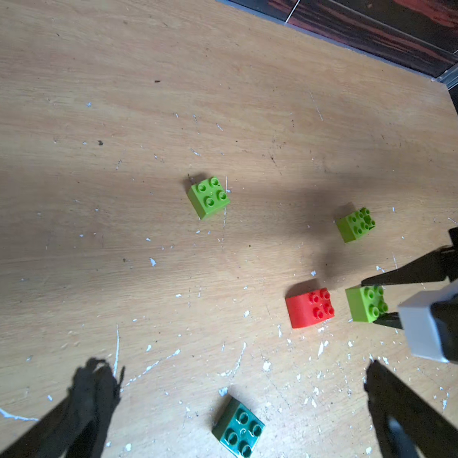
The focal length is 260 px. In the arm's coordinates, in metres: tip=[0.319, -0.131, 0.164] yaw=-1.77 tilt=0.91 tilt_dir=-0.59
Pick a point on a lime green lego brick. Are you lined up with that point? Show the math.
Lime green lego brick: pixel (208, 196)
Going straight down, the gripper lands at: (160, 351)
Offset right in the picture ≈ 0.032 m
Offset up in the picture ≈ 0.140 m
Picture right, in the arm's axes = (cos(yaw), sin(yaw)) = (cos(-1.77), sin(-1.77)) = (-0.198, -0.980)
Picture up, in the arm's axes = (-sin(yaw), cos(yaw)) = (0.980, -0.198)
Move = offset right * picture right + offset up * picture up = 0.032 * (-0.198, -0.980) + 0.140 * (0.980, -0.198) = (0.131, -0.059) m
New position = tip + move = (0.319, -0.131) + (0.131, -0.059) = (0.450, -0.190) m
Distance to move = sqrt(0.131^2 + (-0.059)^2) = 0.144 m
Lined up (within 0.02 m)? 0.144 >= 0.02, so no
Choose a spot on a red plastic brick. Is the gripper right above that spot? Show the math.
Red plastic brick: pixel (310, 307)
Going straight down, the gripper lands at: (160, 351)
Offset right in the picture ≈ 0.153 m
Offset up in the picture ≈ 0.038 m
Picture right, in the arm's axes = (cos(yaw), sin(yaw)) = (cos(-1.77), sin(-1.77)) = (-0.198, -0.980)
Picture up, in the arm's axes = (-sin(yaw), cos(yaw)) = (0.980, -0.198)
Move = offset right * picture right + offset up * picture up = 0.153 * (-0.198, -0.980) + 0.038 * (0.980, -0.198) = (0.007, -0.157) m
New position = tip + move = (0.319, -0.131) + (0.007, -0.157) = (0.326, -0.288) m
Distance to move = sqrt(0.007^2 + (-0.157)^2) = 0.157 m
Lined up (within 0.02 m)? 0.157 >= 0.02, so no
